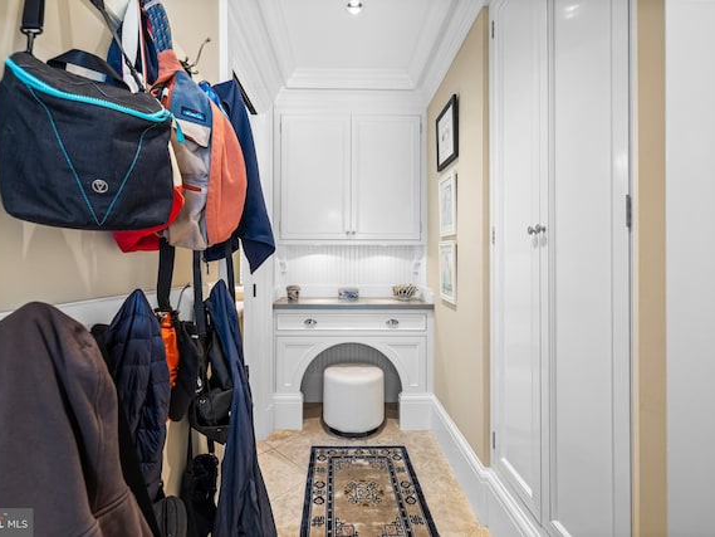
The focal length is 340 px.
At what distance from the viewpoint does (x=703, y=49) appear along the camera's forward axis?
796mm

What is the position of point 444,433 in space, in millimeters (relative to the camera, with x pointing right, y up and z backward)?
(575, -1098, -2277)

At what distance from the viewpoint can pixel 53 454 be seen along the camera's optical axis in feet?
1.42

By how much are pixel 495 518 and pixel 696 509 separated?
0.95 metres

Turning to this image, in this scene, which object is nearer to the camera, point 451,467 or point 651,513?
point 651,513

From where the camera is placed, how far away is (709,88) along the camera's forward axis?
794 millimetres

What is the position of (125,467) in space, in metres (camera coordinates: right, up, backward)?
(-0.42, -0.36, -0.60)

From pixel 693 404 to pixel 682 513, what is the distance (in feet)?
0.88

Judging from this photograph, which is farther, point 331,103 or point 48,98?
point 331,103

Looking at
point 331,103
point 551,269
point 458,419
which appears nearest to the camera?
point 551,269

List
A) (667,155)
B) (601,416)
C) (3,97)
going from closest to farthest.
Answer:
(3,97)
(667,155)
(601,416)

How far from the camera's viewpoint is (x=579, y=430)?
1.09m

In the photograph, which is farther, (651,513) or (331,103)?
(331,103)

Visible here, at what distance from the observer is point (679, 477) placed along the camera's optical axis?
2.76 feet

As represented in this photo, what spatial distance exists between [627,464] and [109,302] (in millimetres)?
1350

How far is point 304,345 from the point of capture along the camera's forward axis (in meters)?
2.62

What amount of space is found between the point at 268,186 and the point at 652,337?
7.81ft

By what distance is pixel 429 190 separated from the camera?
110 inches

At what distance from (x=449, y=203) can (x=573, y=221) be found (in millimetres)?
1170

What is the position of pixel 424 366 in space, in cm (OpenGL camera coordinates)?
(51, -76, -265)

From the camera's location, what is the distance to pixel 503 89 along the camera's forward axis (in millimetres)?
1557

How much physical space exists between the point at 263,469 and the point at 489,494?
1.30 metres

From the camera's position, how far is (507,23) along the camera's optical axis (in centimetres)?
153
